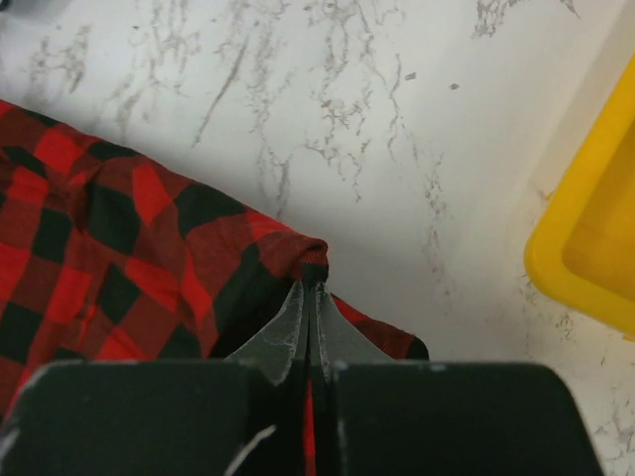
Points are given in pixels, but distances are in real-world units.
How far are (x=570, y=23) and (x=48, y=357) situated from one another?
40.6 centimetres

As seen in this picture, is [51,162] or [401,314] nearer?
[401,314]

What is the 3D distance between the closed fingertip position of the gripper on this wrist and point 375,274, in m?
0.091

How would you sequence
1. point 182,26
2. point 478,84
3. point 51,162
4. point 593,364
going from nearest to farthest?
point 593,364
point 478,84
point 51,162
point 182,26

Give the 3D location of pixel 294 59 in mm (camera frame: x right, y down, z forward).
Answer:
(-15, -124, 267)

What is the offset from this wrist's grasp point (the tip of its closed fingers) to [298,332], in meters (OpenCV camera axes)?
(-0.002, 0.002, -0.054)

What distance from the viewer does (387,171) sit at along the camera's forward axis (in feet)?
0.781

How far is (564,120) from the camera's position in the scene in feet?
0.704

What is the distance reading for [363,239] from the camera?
23.6 cm

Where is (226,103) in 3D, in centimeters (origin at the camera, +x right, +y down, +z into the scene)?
(-6.4, -9.7, 27.7)

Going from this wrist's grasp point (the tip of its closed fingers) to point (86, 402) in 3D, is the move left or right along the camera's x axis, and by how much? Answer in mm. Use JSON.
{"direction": "left", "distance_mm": 17}

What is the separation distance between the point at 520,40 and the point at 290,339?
23.4 cm

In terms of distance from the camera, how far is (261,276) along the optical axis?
0.157 m

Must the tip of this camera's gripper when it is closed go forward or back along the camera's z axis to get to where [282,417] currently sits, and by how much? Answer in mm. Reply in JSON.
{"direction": "back", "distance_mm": 100}

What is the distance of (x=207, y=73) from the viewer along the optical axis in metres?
0.285

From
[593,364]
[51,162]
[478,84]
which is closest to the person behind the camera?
[593,364]

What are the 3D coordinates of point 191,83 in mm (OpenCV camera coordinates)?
(-92, -116, 288)

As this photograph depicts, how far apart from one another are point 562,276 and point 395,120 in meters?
0.135

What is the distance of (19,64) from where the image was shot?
0.343 m

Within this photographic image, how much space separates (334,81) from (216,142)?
92 millimetres

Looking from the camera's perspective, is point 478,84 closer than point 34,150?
Yes

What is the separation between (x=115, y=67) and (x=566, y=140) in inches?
12.90

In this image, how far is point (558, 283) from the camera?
5.94 inches

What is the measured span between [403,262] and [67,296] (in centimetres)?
24.4

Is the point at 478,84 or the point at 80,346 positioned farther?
the point at 80,346

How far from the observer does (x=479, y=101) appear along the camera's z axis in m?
0.229

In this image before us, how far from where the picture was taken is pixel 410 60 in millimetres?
244
